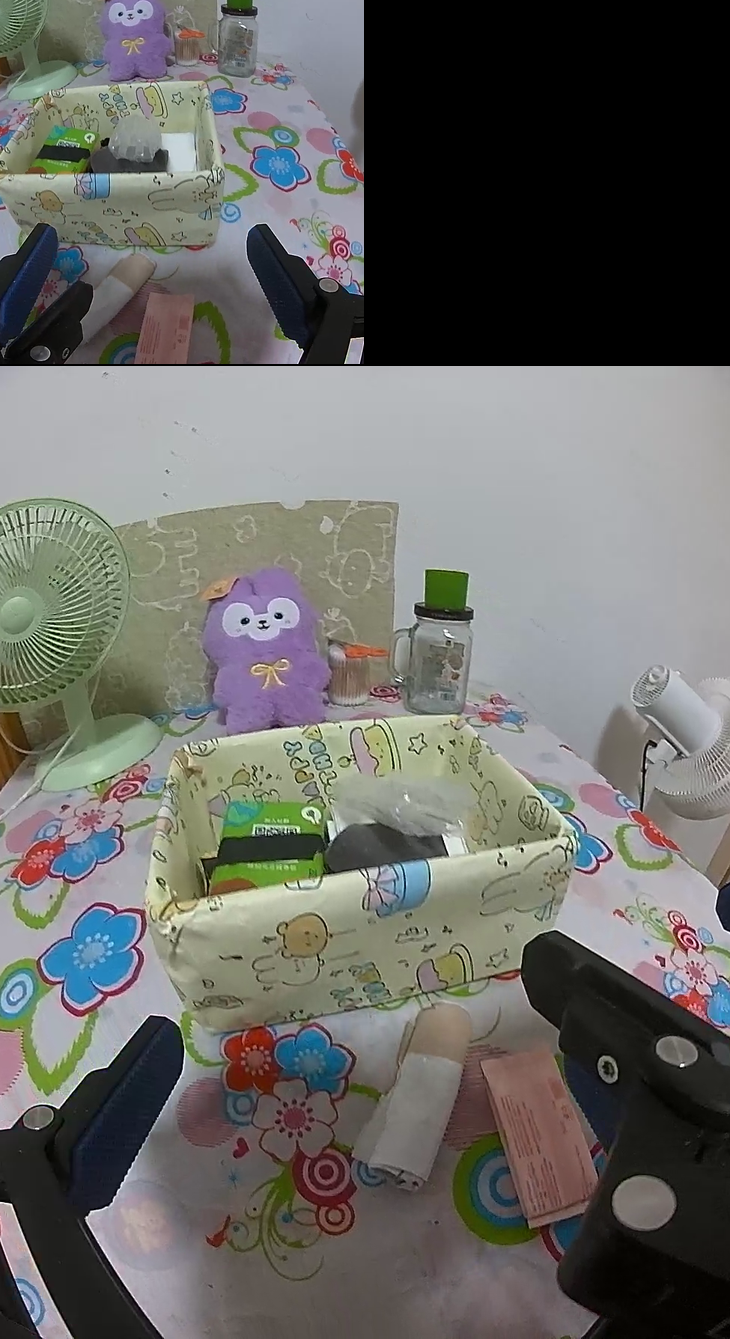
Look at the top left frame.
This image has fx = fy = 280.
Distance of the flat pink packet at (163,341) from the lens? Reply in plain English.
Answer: Its depth is about 196 millimeters.
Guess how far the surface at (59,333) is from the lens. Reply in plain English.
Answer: 87 millimeters from the camera.
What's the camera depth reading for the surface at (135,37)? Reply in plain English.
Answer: Somewhere near 481 millimeters.
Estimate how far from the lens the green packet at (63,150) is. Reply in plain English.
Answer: It's roughly 244 millimeters from the lens.
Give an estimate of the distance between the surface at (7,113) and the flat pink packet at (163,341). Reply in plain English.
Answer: I'd say 490 millimeters.
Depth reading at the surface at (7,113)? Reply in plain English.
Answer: Roughly 457 millimeters from the viewpoint.
